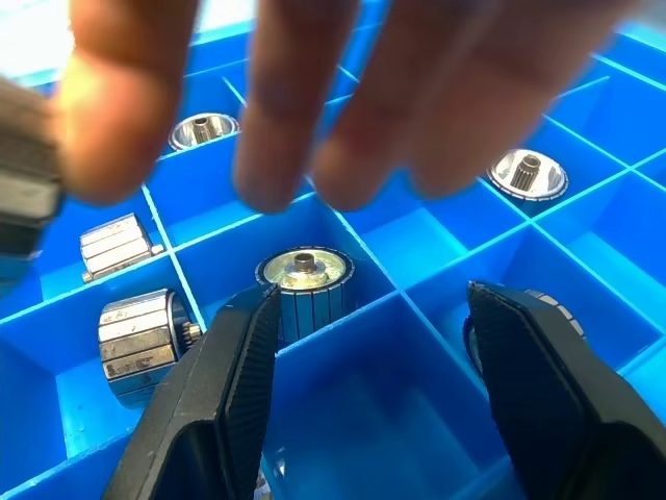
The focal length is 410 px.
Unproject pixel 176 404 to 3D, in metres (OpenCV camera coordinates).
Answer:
(-0.023, 0.024, 0.062)

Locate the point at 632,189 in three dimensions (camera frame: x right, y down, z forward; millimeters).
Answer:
(121, -24, 161)

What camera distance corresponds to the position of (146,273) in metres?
0.136

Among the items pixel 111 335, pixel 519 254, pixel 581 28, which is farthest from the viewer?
pixel 519 254

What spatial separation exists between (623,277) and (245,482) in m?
0.171

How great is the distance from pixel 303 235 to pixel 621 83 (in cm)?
16.9

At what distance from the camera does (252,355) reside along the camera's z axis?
0.247ft

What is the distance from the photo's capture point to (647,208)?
0.521 feet

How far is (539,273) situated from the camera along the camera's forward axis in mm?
145

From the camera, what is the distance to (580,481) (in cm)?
6.4

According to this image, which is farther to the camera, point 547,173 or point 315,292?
point 547,173

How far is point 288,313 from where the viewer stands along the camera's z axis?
135 mm

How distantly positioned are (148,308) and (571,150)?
0.180 m

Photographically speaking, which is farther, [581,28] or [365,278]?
[365,278]

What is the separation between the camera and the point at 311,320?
13.5 cm

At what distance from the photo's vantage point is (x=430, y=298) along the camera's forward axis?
0.449 ft

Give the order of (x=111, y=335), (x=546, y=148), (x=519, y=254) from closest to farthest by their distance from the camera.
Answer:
(x=111, y=335)
(x=519, y=254)
(x=546, y=148)

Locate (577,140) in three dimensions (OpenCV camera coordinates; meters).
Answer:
(0.107, -0.047, 0.174)

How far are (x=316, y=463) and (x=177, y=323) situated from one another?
6.1 cm

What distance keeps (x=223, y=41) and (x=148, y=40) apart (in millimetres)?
163

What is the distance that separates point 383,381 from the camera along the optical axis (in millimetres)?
140

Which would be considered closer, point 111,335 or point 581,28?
point 581,28

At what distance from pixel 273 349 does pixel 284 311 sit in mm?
38
